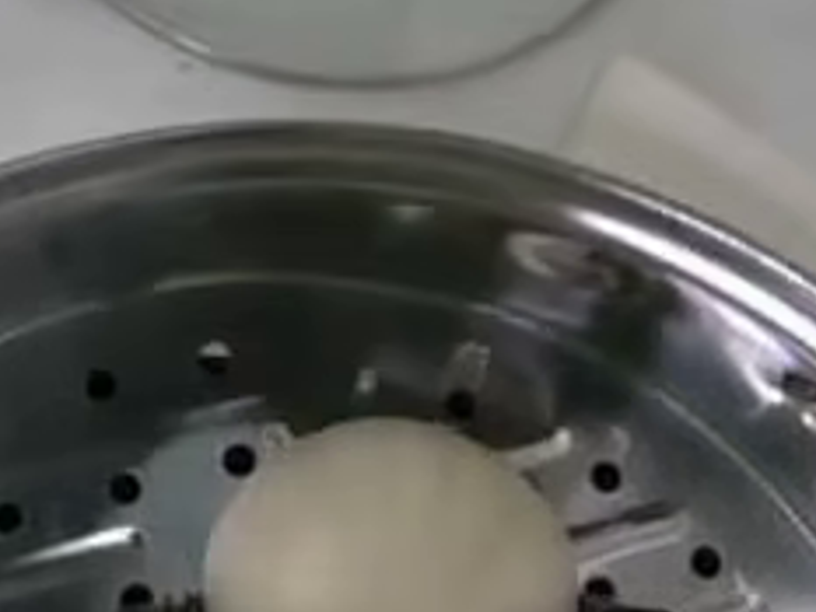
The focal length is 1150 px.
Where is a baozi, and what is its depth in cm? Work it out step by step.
Pixel: (376, 578)
Edges: (204, 573), (576, 573)
Apparent span = 576 - 204 = 372 px
True span ≈ 7.6 cm
Distance from the camera = focal length · true span / apparent span = 1150 · 7.6 / 372 = 23.5 cm
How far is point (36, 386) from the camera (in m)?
0.24
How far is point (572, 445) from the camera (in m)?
0.25
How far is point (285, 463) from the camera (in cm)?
24.0
